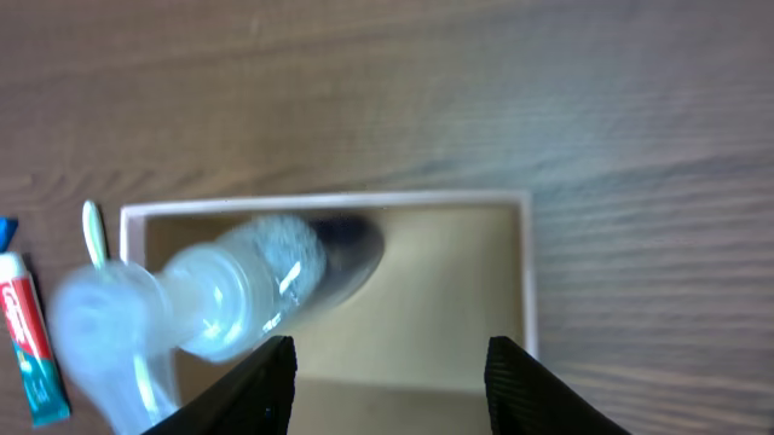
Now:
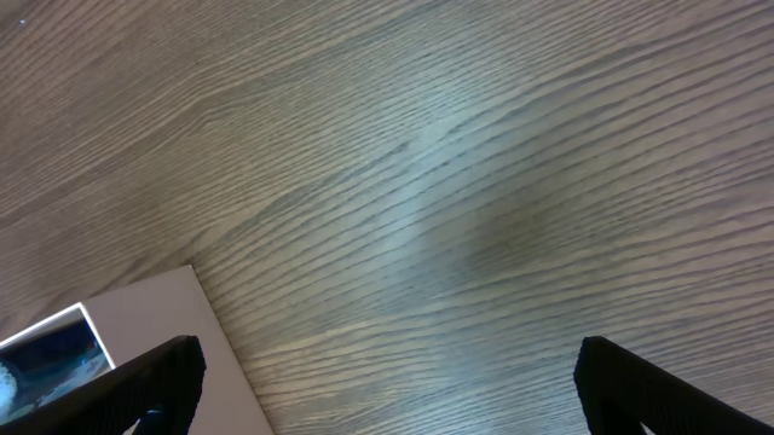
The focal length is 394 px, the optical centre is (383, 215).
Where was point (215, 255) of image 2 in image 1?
[571, 197]
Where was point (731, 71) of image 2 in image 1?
out of view
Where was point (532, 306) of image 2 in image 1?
out of view
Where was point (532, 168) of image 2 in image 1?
out of view
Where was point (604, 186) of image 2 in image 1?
out of view
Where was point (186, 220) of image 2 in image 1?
[545, 132]
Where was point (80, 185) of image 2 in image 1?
[392, 35]
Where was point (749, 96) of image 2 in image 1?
out of view
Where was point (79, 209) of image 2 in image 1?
[374, 66]
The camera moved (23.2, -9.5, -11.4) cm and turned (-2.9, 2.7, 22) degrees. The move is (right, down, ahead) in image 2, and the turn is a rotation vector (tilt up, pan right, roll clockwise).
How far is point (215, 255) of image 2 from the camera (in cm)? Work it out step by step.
In image 1: (571, 197)
Lens distortion: small
With the camera's turn undone = (571, 197) rotated by (2.9, -2.7, -22) degrees = (527, 113)
Disparity in x = 527 − 215 = 312 px
Pixels from centre = 527 − 383 = 144 px
Depth = (focal length × move right − pixels from centre × move ahead) / disparity = (394 × 23.2 − 144 × (-11.4)) / 312 = (9140.8 − (-1641.6)) / 312 = 10782.4 / 312 = 34.6 cm
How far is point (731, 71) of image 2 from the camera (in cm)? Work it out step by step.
In image 1: out of view, so can't triangulate
Depth ≈ 24.9 cm
